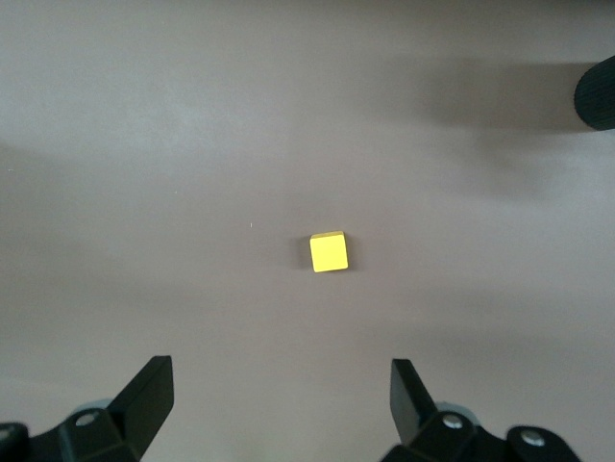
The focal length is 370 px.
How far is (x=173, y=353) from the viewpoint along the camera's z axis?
2.057ft

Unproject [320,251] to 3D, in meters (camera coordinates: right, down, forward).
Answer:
(0.015, 0.027, 0.535)

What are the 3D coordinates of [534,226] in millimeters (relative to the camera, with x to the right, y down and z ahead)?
(343, -9, 564)

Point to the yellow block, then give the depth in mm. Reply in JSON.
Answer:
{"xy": [328, 252], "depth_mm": 535}

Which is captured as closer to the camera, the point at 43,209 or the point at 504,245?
the point at 504,245

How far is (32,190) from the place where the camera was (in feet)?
2.006

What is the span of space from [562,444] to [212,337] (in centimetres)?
58.4

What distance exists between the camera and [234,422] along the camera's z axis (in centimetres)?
63.4

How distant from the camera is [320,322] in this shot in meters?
0.603

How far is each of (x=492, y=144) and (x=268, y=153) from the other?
33.9 cm

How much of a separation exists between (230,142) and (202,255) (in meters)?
0.186

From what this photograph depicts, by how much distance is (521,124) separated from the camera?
54.9cm

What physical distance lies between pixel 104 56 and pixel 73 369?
0.527 meters

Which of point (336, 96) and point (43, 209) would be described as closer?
point (336, 96)

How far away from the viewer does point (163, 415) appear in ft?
0.466

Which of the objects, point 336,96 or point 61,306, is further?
point 61,306

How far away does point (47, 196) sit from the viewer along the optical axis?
2.004 feet

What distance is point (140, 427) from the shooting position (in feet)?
0.402
